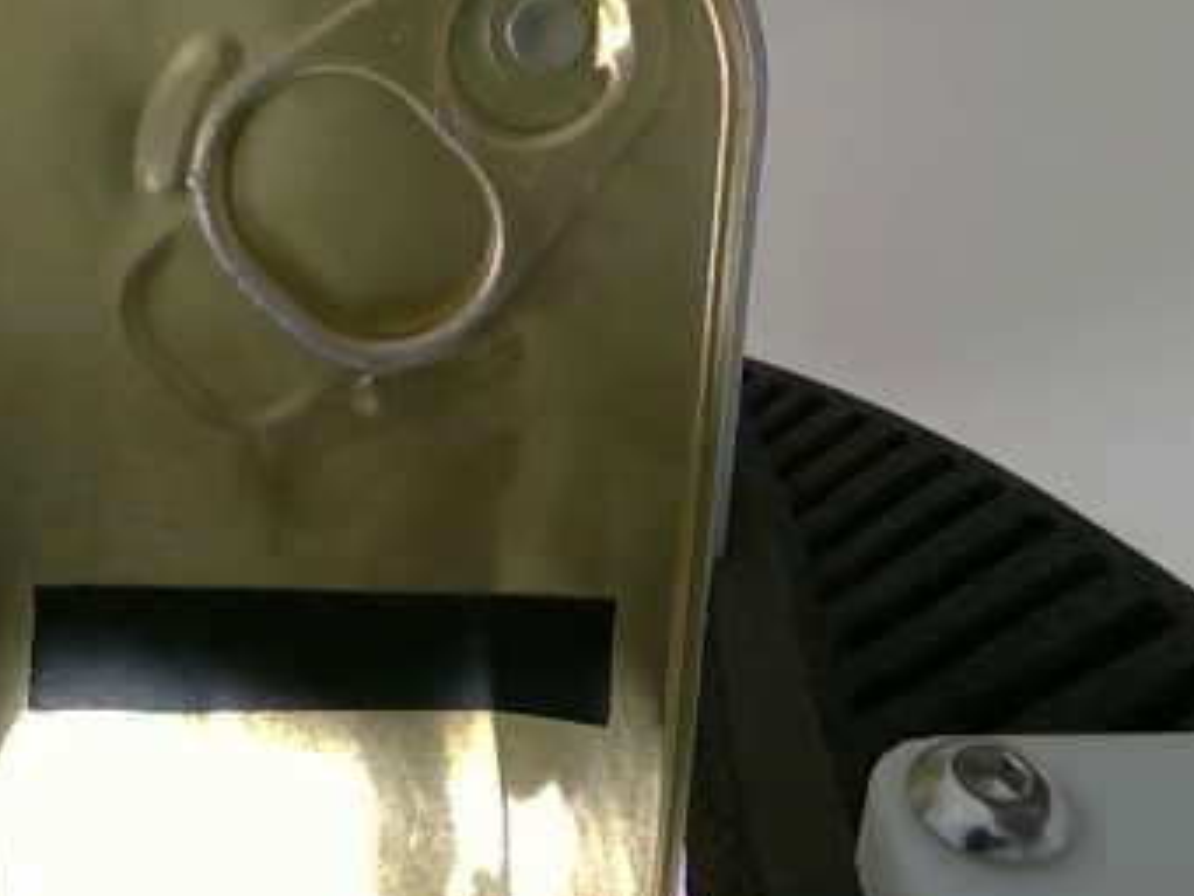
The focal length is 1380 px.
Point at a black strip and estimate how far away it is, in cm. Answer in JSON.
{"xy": [320, 652], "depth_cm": 9.2}
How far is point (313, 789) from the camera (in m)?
0.094
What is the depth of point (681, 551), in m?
0.091
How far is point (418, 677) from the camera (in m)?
0.093
